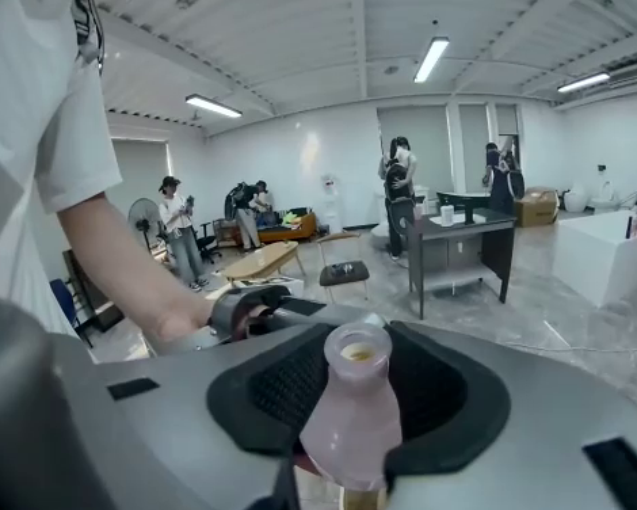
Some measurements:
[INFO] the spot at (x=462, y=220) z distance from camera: 124 cm
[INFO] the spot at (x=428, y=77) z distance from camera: 256 cm
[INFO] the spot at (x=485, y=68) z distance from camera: 183 cm
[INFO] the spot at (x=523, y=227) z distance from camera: 250 cm
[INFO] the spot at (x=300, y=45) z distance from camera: 176 cm
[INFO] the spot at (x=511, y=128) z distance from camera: 280 cm
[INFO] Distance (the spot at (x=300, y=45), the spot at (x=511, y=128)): 485 cm
